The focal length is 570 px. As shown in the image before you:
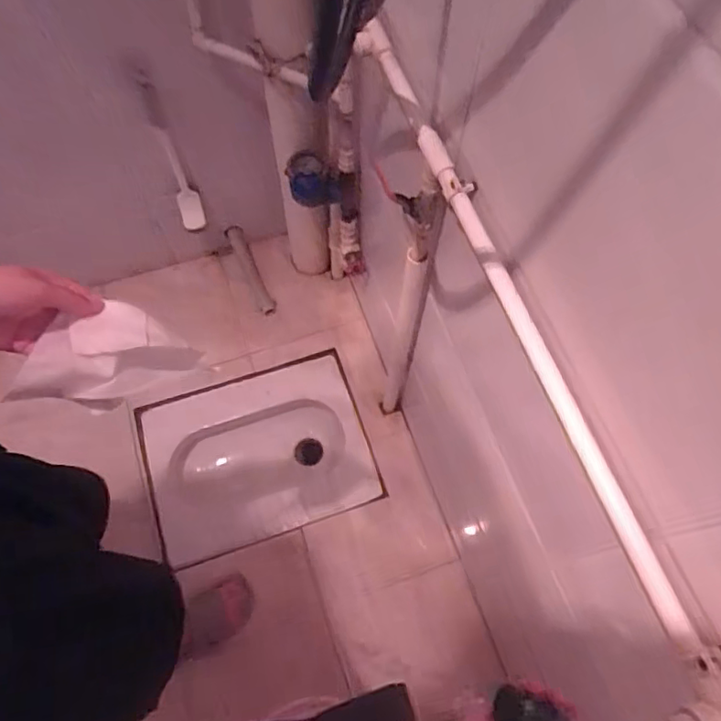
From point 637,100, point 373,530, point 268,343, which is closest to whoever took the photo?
point 637,100

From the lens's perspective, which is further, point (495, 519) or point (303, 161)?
point (495, 519)

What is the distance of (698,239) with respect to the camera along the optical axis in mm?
411

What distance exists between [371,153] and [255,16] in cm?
29.8

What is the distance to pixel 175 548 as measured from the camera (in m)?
1.384

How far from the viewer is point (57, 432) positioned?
1492 millimetres

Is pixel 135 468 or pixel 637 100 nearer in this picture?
pixel 637 100

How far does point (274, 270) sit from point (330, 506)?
28.01 inches

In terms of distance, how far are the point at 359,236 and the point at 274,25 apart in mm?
464

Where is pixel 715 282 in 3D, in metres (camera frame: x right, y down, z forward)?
(0.262, -0.058, 0.423)

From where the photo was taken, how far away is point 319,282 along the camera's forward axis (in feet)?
5.553

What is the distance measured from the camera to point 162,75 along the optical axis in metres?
1.216

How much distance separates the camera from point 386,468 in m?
1.488

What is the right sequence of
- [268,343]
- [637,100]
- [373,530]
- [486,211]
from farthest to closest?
[268,343]
[373,530]
[486,211]
[637,100]

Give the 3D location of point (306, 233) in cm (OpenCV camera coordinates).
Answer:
(-14.8, -35.1, 159.2)

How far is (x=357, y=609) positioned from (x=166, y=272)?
105.0 cm

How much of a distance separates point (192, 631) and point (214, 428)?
1.701ft

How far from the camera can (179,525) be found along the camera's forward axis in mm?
1417

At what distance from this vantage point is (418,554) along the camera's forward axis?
139.1cm

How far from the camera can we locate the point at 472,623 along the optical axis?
1310 millimetres

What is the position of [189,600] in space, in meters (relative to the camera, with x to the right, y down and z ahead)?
(-0.376, 0.530, 1.267)

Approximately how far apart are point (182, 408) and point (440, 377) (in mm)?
690

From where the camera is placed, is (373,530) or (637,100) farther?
(373,530)
